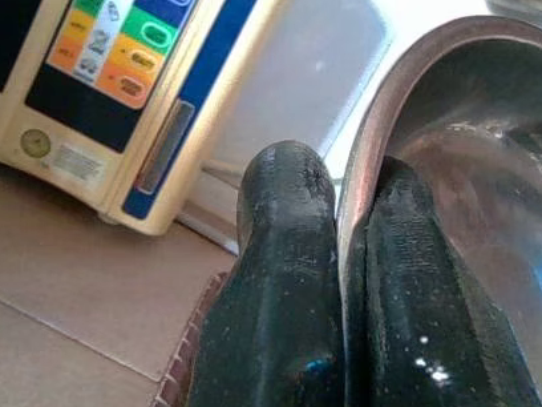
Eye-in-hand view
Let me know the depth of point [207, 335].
6.8 cm
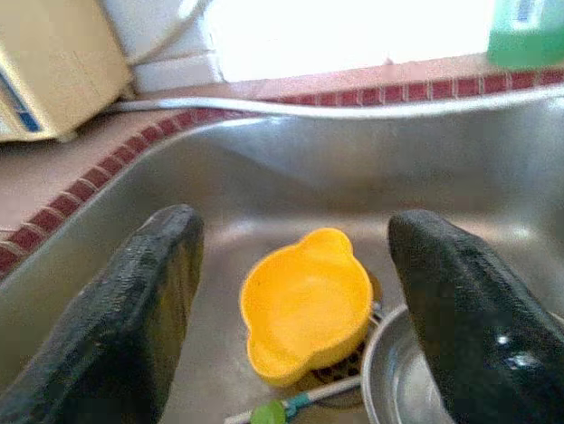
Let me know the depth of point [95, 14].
38.2 cm
